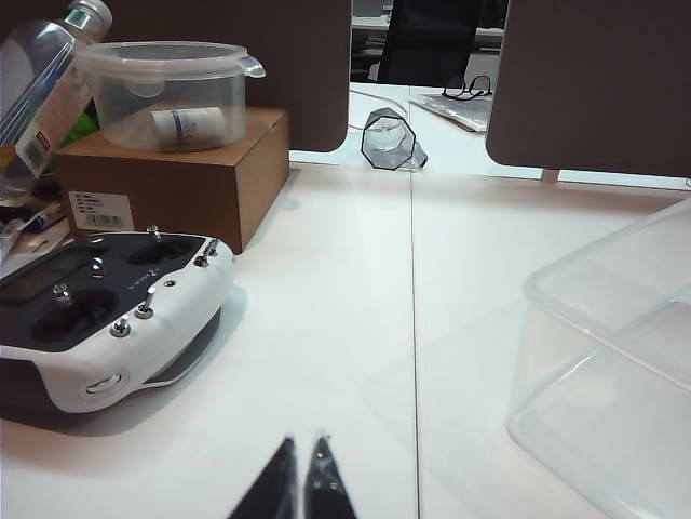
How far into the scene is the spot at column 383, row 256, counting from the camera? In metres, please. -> Close to 0.510 m.
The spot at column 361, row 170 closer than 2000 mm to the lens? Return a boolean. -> true
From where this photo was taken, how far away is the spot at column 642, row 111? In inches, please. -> Approximately 25.9 in.
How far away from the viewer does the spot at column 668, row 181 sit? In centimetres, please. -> That's 75.9 cm.
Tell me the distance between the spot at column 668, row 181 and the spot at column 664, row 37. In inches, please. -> They're about 9.3 in apart.
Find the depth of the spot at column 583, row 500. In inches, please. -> Estimated at 10.7 in.
